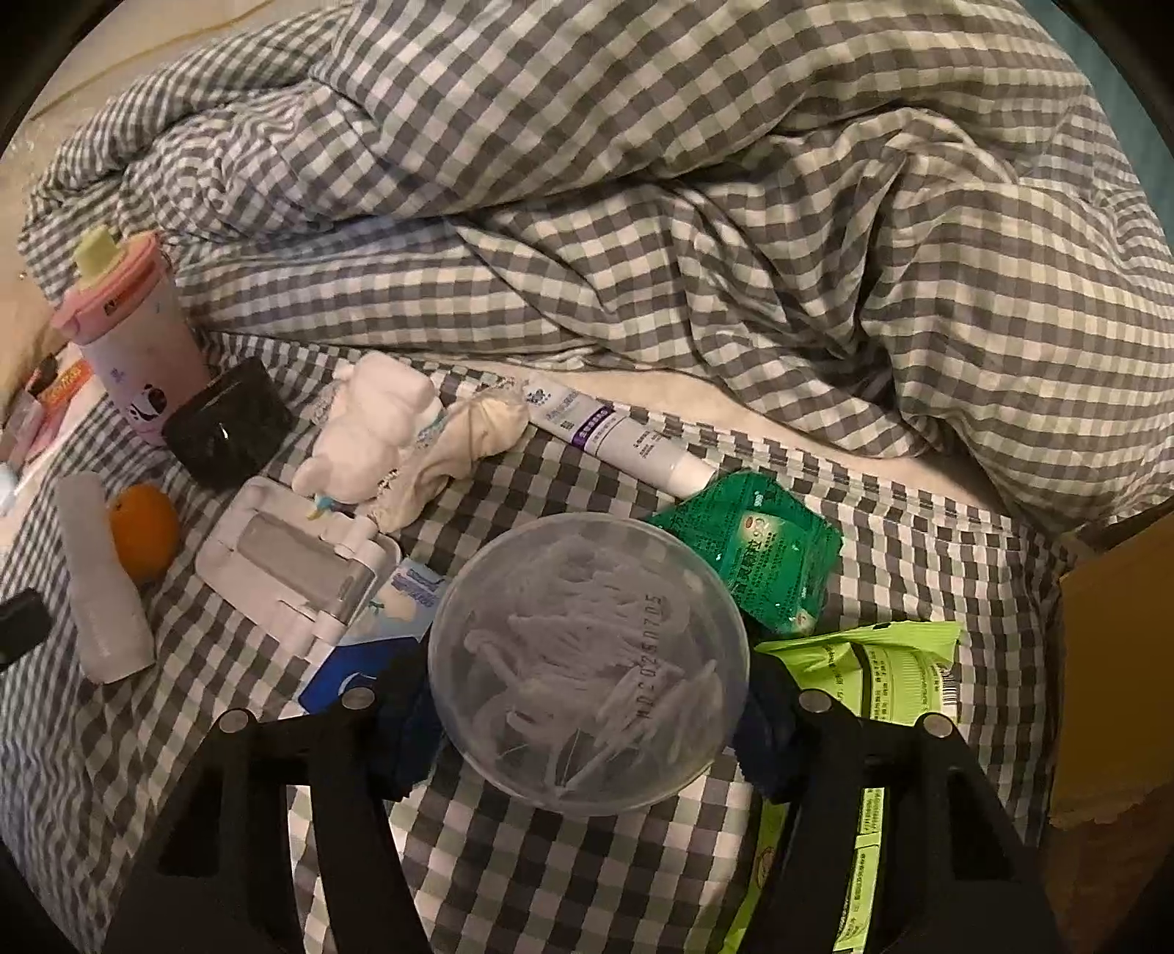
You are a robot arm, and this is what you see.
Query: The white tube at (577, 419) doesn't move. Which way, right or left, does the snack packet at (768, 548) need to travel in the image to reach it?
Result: left
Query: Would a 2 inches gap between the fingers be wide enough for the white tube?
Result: yes
